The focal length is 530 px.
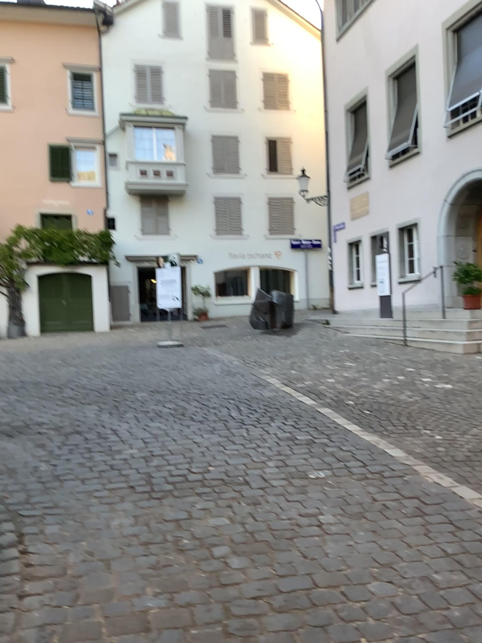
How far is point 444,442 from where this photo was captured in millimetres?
4543

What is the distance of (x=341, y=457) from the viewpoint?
13.7ft

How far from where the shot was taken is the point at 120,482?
3.66m

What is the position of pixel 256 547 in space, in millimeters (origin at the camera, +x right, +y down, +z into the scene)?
(82, 1185, 2715)

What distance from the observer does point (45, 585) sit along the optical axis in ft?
7.73

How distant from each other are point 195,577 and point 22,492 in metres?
1.62

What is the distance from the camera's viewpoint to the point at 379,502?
3.31m

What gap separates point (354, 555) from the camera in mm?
2643

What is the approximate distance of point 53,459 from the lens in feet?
13.7

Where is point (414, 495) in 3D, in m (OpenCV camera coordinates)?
(1.12, 1.16, 3.43)

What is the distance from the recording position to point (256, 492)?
3473 mm

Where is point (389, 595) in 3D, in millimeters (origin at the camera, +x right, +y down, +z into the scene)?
(644, 1211, 2303)

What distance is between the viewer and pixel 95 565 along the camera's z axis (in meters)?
2.54

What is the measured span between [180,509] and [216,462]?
903mm
